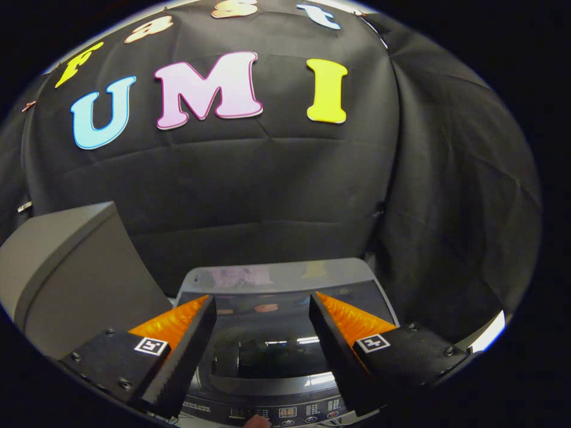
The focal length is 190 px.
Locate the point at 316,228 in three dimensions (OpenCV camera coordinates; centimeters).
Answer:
(13.2, 7.0, 82.8)

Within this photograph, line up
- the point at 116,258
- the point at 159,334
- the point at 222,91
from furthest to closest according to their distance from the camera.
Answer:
the point at 222,91 → the point at 116,258 → the point at 159,334

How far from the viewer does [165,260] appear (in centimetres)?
73.7

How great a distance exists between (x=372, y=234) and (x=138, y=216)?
107.6 centimetres

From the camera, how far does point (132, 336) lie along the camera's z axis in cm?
5.3

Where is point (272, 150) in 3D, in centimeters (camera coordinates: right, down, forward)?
(-3.9, -24.9, 63.0)

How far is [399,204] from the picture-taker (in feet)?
2.463

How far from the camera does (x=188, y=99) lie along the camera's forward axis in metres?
0.471

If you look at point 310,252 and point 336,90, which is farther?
point 310,252

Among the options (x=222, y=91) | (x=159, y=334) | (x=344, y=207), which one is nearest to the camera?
(x=159, y=334)

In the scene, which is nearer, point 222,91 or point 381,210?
point 222,91

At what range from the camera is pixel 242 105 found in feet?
1.735

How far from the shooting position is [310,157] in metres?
0.671

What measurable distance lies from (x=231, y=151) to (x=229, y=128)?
0.092 m

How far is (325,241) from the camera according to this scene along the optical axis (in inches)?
34.54

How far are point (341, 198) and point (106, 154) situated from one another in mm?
962

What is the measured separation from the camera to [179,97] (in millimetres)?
457

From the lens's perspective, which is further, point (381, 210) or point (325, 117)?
point (381, 210)

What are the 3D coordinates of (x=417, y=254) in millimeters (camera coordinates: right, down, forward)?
(577, 186, 686)

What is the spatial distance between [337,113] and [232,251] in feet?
2.492

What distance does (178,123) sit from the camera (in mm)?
505

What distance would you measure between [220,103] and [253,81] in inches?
5.57

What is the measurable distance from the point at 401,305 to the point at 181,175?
3.853ft
